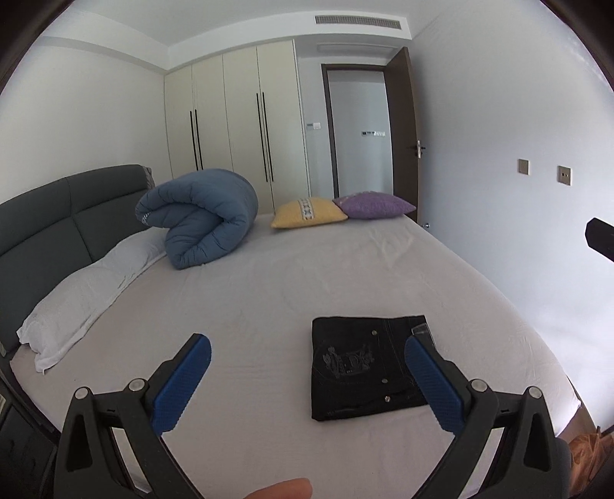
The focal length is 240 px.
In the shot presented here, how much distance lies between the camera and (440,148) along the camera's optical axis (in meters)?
1.965

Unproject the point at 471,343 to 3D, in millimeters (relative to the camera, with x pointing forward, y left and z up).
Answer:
(379, -336, -164)

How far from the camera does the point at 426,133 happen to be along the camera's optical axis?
211.5cm

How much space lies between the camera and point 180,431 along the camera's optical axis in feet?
0.944

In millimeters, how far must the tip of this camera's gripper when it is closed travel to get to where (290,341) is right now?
387

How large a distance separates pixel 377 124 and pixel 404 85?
102.4 cm

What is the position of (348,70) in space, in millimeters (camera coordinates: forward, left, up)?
(2670, -637, 2882)

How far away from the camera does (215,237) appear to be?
3.227 ft

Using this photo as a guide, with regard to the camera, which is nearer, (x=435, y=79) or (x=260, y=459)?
(x=260, y=459)

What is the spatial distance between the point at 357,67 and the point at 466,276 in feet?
11.785

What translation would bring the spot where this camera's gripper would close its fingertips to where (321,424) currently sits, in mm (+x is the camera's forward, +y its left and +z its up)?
(171, -23, -211)

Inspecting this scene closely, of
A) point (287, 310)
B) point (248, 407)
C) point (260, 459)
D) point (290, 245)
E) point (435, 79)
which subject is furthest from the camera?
point (435, 79)

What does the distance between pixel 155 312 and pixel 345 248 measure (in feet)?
2.330

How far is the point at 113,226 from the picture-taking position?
48.68 inches

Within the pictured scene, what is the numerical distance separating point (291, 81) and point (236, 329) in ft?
8.727

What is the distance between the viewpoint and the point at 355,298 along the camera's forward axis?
60.1cm

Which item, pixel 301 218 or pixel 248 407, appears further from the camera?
pixel 301 218

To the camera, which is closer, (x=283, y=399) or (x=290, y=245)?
(x=283, y=399)

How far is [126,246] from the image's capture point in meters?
1.056

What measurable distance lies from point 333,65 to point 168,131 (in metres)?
2.487

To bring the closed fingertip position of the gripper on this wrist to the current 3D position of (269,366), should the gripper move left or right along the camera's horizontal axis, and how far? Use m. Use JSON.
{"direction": "left", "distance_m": 0.069}

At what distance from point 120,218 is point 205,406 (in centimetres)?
159.4

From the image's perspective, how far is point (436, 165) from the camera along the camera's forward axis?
2.123m

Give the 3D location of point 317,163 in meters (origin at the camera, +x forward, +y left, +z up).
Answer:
(3.293, -0.173, 1.460)

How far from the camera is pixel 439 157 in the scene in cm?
202.2

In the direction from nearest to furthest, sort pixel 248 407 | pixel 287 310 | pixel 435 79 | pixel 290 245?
pixel 248 407, pixel 287 310, pixel 290 245, pixel 435 79

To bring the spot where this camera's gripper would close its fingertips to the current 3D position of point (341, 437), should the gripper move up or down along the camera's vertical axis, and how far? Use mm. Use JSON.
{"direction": "down", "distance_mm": 219}
